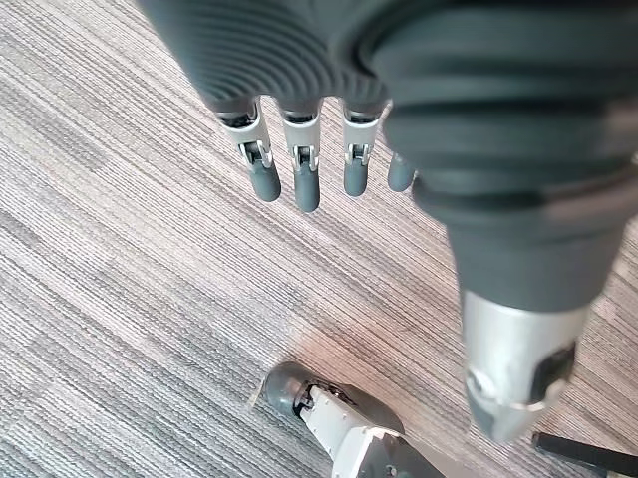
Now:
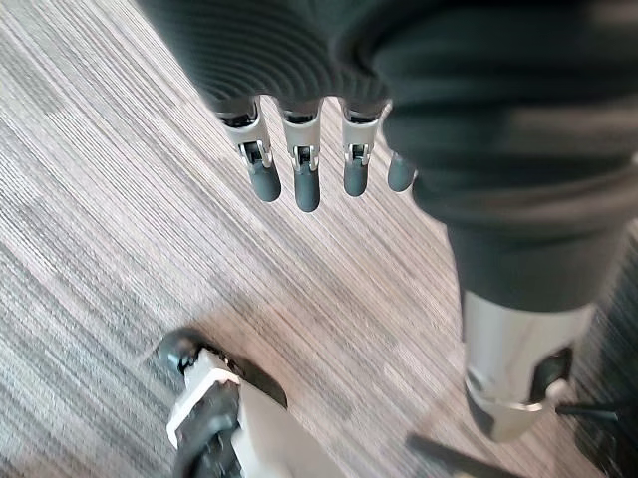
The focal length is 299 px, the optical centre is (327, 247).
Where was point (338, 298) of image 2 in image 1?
[427, 300]
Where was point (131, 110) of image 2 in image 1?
[174, 148]
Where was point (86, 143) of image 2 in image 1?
[140, 193]
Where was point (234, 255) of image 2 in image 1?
[310, 277]
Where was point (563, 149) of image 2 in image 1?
on the gripper
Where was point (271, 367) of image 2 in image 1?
[377, 388]
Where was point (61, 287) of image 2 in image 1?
[155, 347]
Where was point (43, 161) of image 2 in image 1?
[104, 222]
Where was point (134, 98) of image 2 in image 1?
[173, 134]
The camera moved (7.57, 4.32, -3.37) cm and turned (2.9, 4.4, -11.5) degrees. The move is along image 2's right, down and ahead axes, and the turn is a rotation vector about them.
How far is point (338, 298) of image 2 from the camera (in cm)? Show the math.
Match in image 1: (427, 300)
Lens distortion: small
With the camera's turn undone = (427, 300) rotated by (-2.9, -4.4, 11.5) degrees = (389, 331)
Shift in x = 389 − 338 = 51 px
Pixels from centre = 389 − 327 = 62 px
Depth = (focal length × move right − pixels from centre × move ahead) / shift = (299 × 7.57 − 62 × (-3.37)) / 51 = (2263.43 − (-208.94)) / 51 = 2472.37 / 51 = 48.5 cm
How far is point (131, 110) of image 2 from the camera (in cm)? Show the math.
Match in image 1: (174, 148)
Lens distortion: small
With the camera's turn undone = (174, 148) rotated by (-2.9, -4.4, 11.5) degrees = (169, 130)
Shift in x = 169 − 131 = 38 px
Pixels from centre = 169 − 327 = -158 px
Depth = (focal length × move right − pixels from centre × move ahead) / shift = (299 × 7.57 − (-158) × (-3.37)) / 38 = (2263.43 − 532.46) / 38 = 1730.97 / 38 = 45.6 cm
